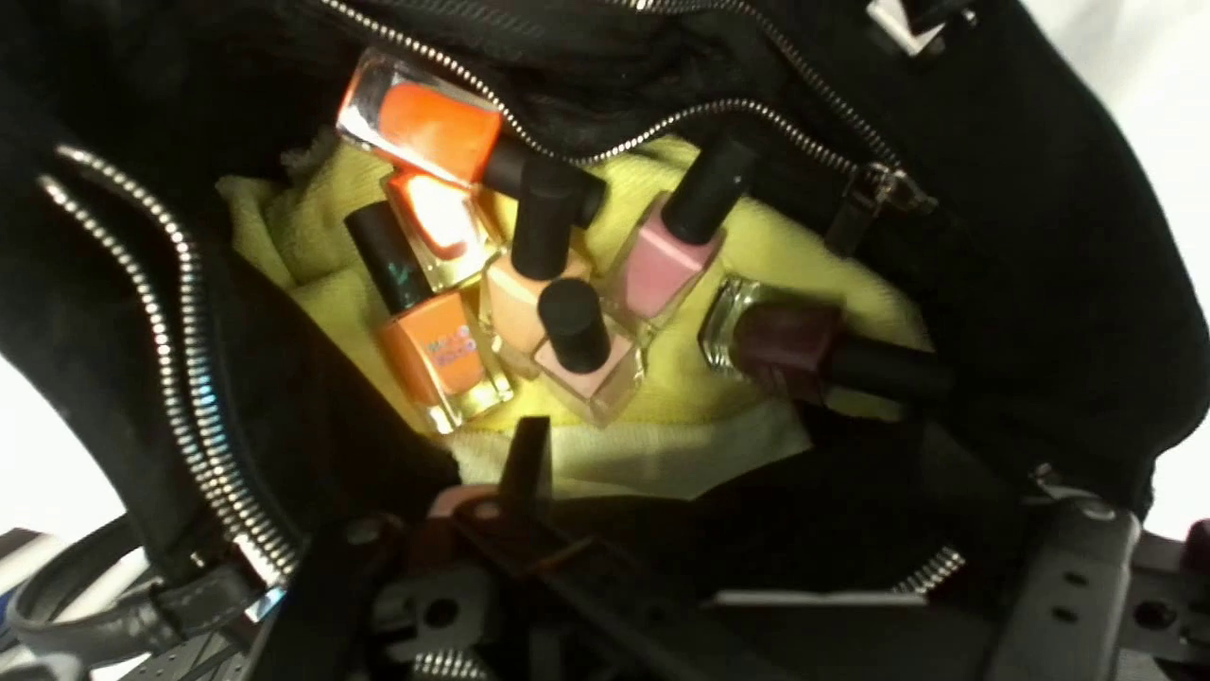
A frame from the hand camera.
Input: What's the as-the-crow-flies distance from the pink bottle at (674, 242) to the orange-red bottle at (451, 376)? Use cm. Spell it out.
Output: Nine centimetres
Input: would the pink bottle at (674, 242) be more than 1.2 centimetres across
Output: Yes
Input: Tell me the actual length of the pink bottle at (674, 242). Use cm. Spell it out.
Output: Seven centimetres
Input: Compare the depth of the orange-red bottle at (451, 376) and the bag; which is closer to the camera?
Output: The bag
